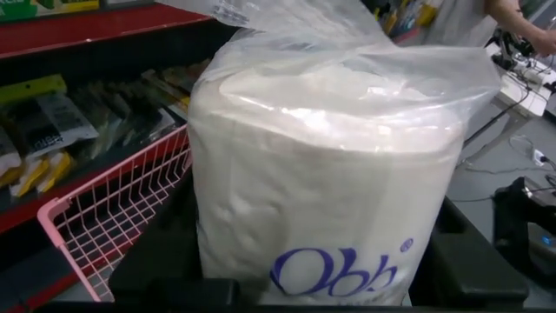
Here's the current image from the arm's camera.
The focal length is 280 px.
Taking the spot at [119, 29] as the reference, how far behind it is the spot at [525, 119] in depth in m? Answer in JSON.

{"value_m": 0.74}

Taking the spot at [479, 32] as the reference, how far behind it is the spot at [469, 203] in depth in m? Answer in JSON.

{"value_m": 0.33}

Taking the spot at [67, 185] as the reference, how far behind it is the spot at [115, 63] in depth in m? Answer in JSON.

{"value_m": 0.16}

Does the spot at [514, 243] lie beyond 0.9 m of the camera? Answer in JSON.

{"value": true}

